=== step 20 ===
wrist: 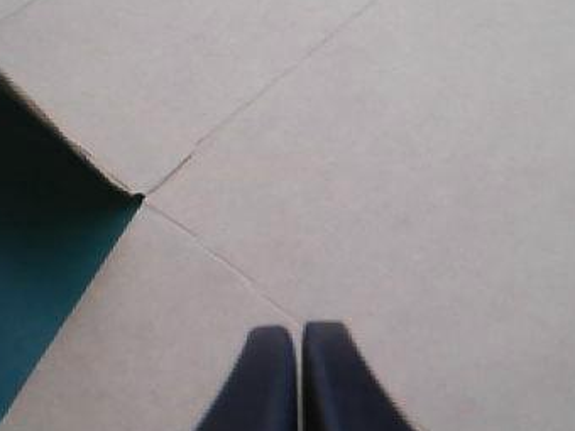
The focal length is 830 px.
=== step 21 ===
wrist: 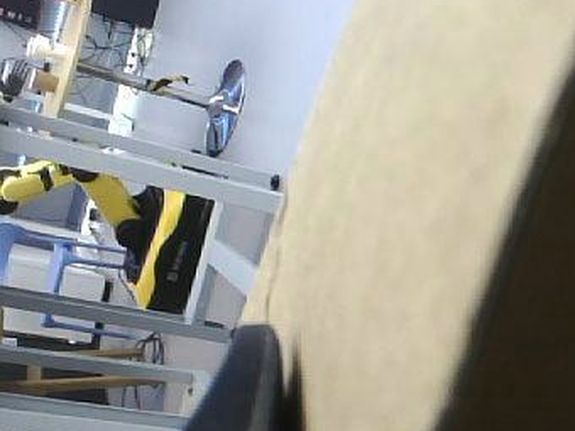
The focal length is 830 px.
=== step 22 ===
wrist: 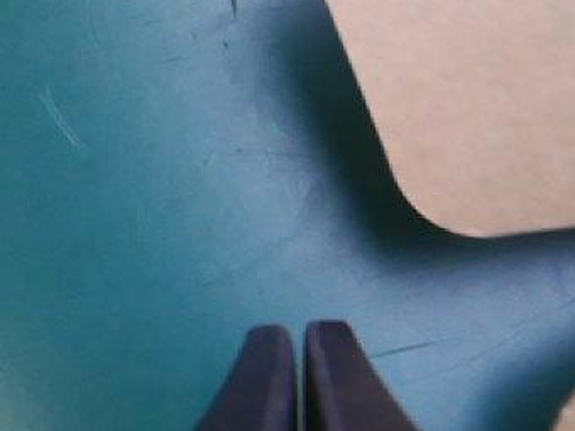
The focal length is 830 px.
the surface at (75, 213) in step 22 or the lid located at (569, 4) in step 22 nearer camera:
the lid located at (569, 4) in step 22
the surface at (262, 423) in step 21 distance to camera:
0.090 m
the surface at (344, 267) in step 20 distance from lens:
0.285 m
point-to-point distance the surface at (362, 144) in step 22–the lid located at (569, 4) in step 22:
0.070 m
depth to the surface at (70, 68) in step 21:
5.115 m
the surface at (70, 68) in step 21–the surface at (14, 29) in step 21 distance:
0.711 m
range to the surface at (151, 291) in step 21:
3.598 m
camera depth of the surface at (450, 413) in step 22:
0.203 m
